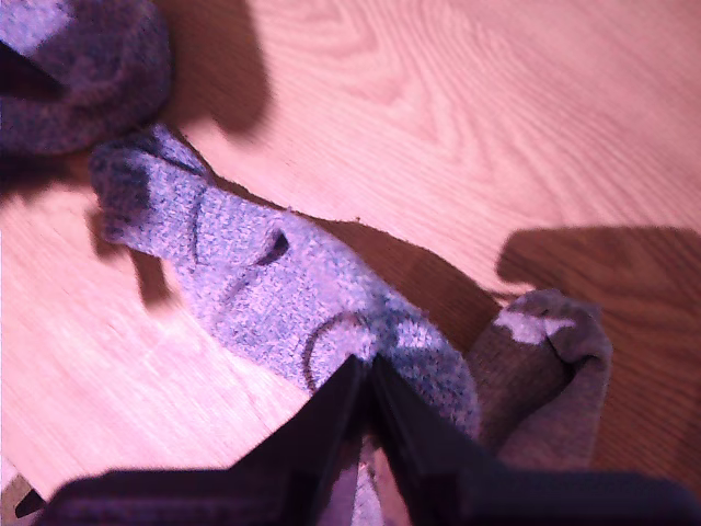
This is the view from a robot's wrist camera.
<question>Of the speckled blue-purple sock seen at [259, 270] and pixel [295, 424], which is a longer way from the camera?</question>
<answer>speckled blue-purple sock seen at [259, 270]</answer>
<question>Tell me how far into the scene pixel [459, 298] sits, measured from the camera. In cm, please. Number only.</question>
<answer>24.1</answer>
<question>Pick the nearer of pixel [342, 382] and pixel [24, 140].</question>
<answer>pixel [342, 382]</answer>
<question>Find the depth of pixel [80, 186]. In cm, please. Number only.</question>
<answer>26.7</answer>
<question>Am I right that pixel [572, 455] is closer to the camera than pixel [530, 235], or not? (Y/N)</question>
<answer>Y</answer>
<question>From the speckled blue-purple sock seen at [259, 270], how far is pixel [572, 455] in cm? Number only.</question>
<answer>14.7</answer>
